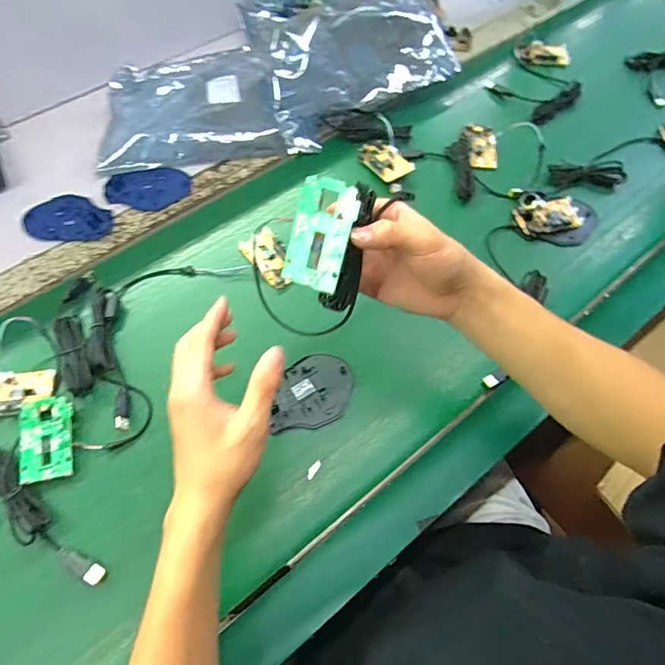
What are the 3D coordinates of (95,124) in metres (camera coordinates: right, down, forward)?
(-0.347, -0.303, 0.701)

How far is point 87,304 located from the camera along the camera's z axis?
21.23 inches

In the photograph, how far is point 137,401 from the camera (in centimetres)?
50.2

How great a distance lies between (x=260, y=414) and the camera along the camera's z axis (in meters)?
0.348

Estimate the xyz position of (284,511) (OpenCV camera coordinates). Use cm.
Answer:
(-4.6, 17.2, 46.2)

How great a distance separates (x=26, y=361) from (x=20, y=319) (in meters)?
0.045

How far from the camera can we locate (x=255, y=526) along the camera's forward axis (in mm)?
460

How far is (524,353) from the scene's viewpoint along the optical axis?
1.320ft

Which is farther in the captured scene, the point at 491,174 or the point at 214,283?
the point at 491,174

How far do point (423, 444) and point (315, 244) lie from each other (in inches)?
9.75

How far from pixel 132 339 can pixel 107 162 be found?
268mm

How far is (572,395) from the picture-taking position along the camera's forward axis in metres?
0.396

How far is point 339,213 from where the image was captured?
0.341 metres

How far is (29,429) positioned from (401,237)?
39.8 cm

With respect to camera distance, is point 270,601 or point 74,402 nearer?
point 270,601

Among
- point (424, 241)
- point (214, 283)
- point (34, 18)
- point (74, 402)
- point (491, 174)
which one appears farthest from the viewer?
point (34, 18)

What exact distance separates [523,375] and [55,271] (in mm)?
531

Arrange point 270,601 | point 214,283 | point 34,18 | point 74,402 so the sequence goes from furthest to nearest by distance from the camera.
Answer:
point 34,18 → point 214,283 → point 74,402 → point 270,601

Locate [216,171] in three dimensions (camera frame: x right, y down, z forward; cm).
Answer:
(-15.8, -21.9, 65.5)

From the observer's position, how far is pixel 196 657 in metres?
0.323

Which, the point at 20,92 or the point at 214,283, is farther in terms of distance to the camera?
the point at 20,92

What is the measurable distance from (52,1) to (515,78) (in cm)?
78.3

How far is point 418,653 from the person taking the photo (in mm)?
351
